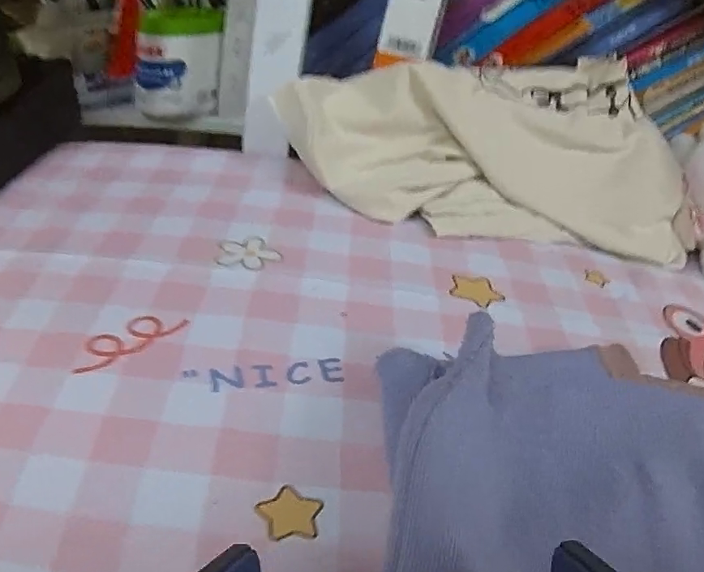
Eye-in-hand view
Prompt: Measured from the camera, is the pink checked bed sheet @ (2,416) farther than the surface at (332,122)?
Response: no

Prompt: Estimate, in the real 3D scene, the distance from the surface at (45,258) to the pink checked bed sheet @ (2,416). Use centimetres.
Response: Somewhere around 13.0 centimetres.

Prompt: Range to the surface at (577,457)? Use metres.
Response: The surface at (577,457) sits about 0.241 metres away.

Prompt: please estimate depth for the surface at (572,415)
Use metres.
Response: Estimated at 0.261 metres.

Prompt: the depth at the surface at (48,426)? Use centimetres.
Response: I'd estimate 23.1 centimetres.

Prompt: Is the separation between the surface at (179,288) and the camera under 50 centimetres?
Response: yes

